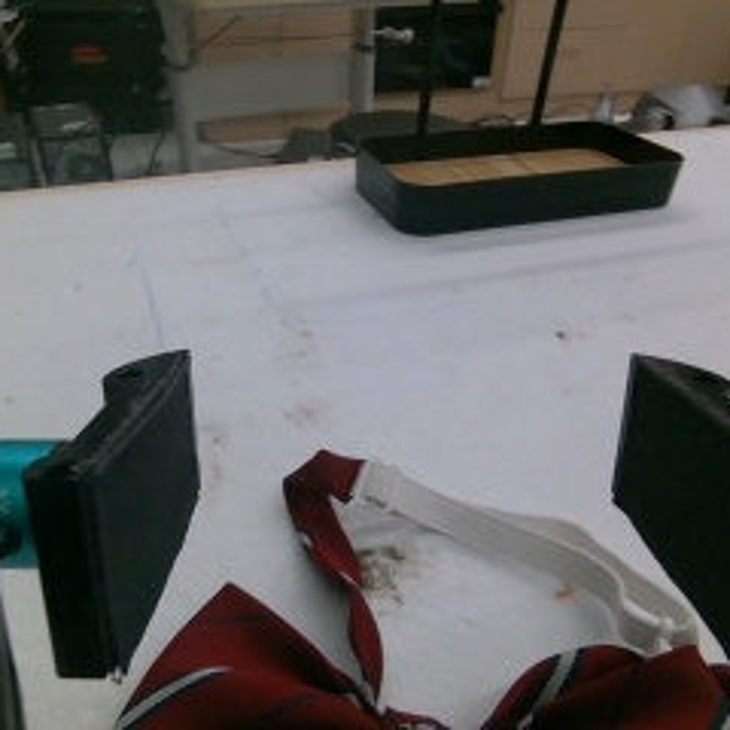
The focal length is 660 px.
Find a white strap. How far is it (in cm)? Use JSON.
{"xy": [545, 542], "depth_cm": 19.2}
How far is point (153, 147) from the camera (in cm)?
249.2
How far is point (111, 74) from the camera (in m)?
2.497
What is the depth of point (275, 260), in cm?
35.4
